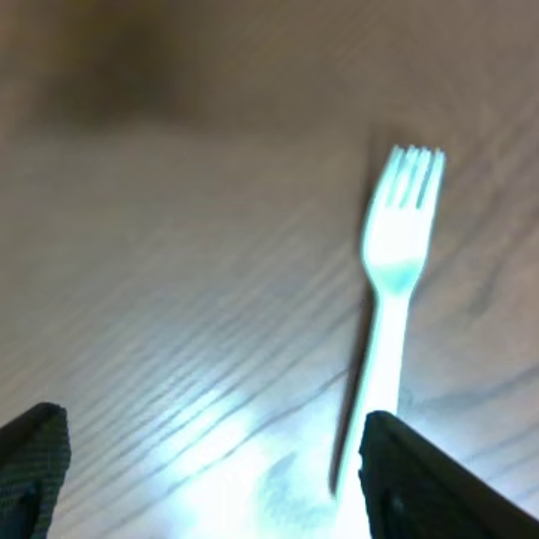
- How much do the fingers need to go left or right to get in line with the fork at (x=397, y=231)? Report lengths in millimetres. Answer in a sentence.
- In the left-right direction, the fork at (x=397, y=231) is displaced from the claw by 75 millimetres to the right.
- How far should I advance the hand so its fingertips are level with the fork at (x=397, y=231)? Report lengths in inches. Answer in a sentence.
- The fingertips would come level with the fork at (x=397, y=231) after a forward move of 4.5 inches.
